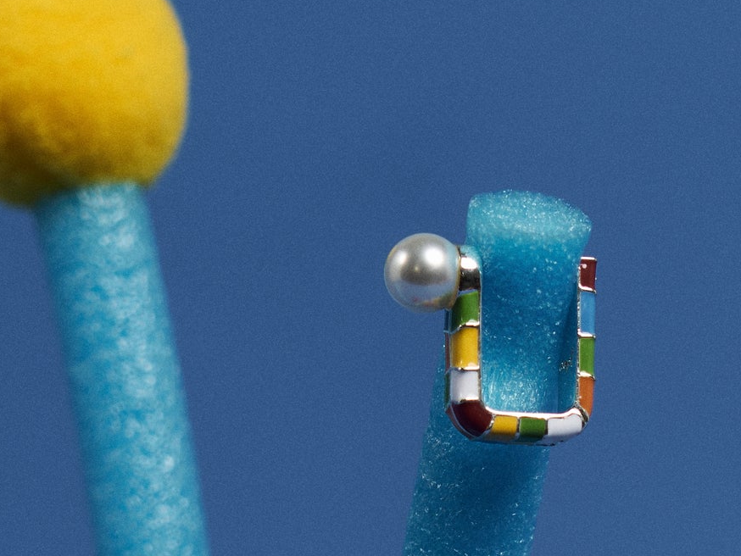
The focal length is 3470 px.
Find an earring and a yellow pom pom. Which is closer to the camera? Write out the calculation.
Earring: at (462, 301), depth ≈ 30.5 cm
Yellow pom pom: at (54, 67), depth ≈ 33.6 cm
Comparison: 30.5 < 33.6
Closer to the camera: earring
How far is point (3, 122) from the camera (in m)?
0.337
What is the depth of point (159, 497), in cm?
34.6
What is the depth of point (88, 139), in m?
0.339
